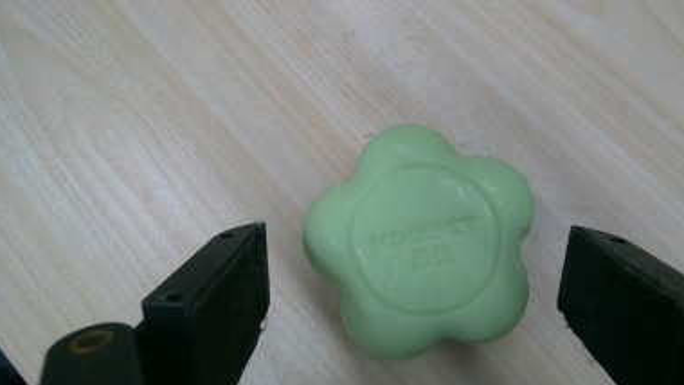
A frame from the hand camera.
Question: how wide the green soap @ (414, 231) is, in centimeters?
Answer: Around 5.8 cm, I'd say.

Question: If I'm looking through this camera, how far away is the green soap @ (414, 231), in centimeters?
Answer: 10.2 cm, roughly.

